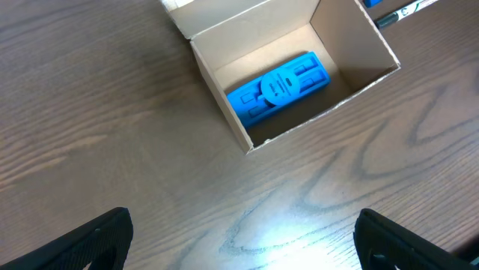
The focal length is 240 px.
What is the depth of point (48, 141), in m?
0.34
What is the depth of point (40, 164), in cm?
33.4
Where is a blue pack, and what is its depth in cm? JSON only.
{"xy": [300, 77], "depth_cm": 33.9}
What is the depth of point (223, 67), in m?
0.36
